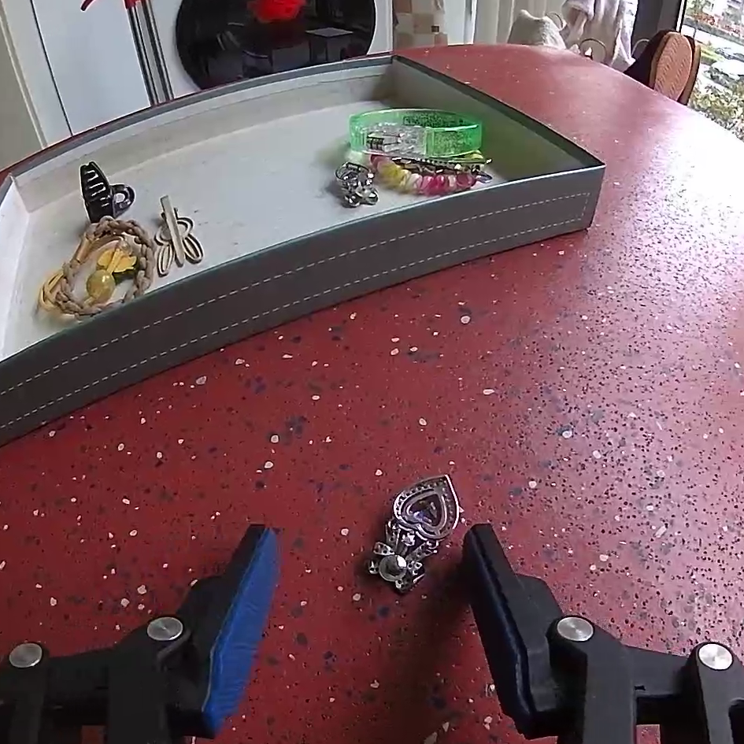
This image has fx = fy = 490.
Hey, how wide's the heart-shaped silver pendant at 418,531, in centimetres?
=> ~1.6 centimetres
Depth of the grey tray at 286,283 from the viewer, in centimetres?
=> ~16.2 centimetres
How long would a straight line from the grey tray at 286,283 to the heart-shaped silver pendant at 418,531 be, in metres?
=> ~0.094 metres
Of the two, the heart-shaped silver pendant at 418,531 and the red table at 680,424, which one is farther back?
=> the red table
